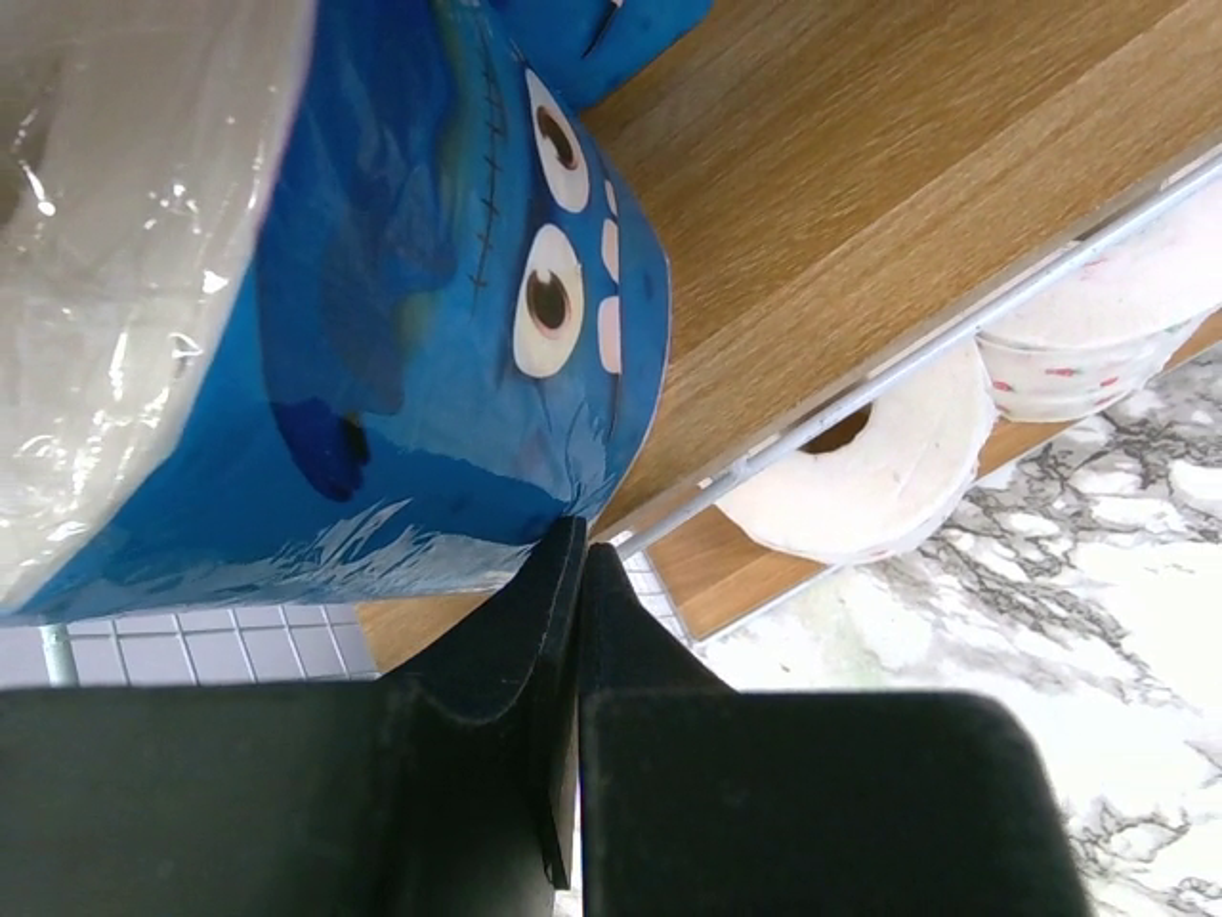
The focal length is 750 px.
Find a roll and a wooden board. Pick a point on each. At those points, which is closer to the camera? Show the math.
Roll: pixel (863, 501), depth ≈ 25.5 cm
Wooden board: pixel (718, 574), depth ≈ 38.7 cm
Comparison: 25.5 < 38.7
Closer: roll
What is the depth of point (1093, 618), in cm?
33.3
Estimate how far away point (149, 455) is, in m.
0.07
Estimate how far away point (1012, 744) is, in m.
0.03
